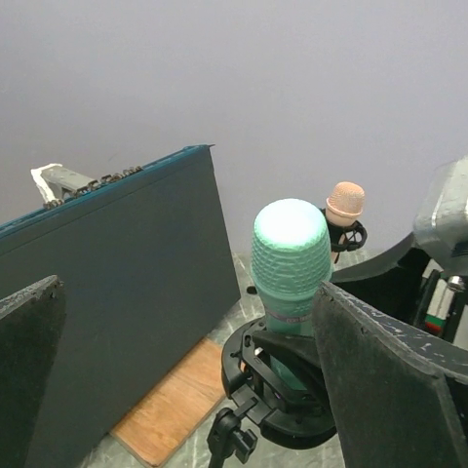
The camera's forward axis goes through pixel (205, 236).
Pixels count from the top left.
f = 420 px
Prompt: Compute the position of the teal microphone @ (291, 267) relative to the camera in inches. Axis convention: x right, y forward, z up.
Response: (1.6, 7.9, -0.6)

